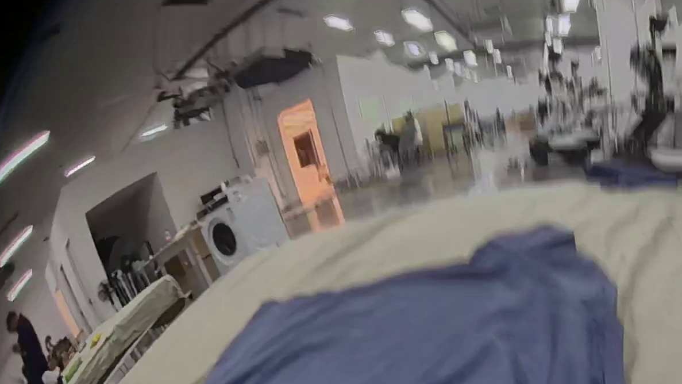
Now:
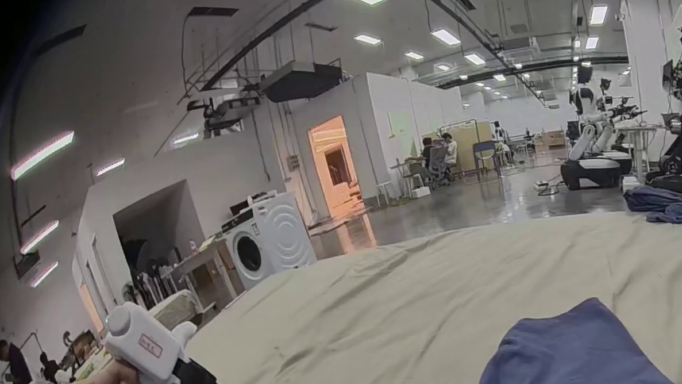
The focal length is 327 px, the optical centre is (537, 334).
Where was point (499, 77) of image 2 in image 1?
[469, 58]
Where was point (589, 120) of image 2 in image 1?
[557, 99]
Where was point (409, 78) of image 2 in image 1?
[379, 60]
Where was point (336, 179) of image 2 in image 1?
[305, 163]
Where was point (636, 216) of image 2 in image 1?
[591, 183]
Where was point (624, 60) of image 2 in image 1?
[596, 42]
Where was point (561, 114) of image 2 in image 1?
[530, 92]
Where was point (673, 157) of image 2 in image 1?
[637, 134]
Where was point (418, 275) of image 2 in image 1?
[396, 237]
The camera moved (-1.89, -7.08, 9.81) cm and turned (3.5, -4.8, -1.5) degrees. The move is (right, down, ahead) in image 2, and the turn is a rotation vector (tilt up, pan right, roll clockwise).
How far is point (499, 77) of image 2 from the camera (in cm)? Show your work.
Match in image 1: (469, 58)
Lens distortion: too large to triangulate
Estimated depth ≈ 585.9 cm
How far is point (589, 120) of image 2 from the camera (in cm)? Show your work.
Match in image 1: (557, 99)
Lens distortion: too large to triangulate
Estimated depth ≈ 335.2 cm
